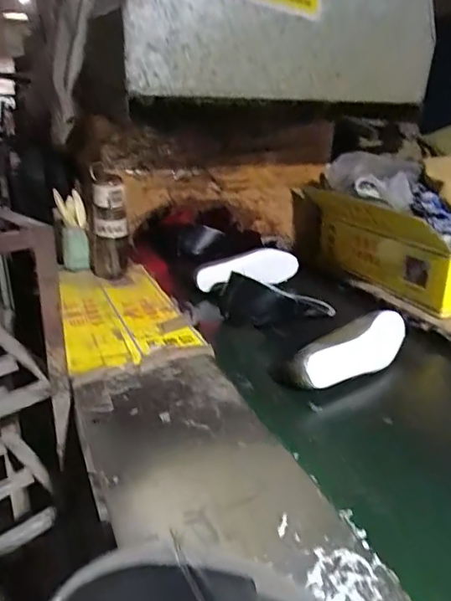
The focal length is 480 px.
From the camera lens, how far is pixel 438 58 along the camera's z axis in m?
2.295

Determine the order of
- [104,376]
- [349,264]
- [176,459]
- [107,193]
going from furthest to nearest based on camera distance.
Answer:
1. [349,264]
2. [107,193]
3. [104,376]
4. [176,459]

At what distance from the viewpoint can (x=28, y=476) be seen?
78.2 centimetres

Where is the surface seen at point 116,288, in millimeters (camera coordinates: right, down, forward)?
(-235, -26, 1030)

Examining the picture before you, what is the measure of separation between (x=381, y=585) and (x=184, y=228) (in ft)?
3.090

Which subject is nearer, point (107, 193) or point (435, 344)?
point (435, 344)

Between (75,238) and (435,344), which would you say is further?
(75,238)

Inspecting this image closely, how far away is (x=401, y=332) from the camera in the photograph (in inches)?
32.81

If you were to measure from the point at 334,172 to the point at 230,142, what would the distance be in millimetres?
267

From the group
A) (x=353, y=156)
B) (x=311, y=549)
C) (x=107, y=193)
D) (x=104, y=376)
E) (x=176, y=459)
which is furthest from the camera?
(x=353, y=156)

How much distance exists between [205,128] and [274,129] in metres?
0.207

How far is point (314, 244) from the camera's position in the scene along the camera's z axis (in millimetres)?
1308

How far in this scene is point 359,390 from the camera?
2.609 ft

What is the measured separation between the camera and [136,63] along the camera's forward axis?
0.797 m

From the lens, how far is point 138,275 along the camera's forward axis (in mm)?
1079

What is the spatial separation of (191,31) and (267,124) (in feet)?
1.427

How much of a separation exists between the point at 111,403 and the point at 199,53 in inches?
22.57

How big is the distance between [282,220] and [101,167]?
0.464 metres

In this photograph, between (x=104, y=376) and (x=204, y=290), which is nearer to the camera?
(x=104, y=376)

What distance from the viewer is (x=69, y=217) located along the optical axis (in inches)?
42.20

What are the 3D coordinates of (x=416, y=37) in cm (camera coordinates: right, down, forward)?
(36.1, -50.0, 90.6)

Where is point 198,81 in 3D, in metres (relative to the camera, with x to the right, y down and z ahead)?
(-0.046, -0.367, 0.801)

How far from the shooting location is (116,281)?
1.068m
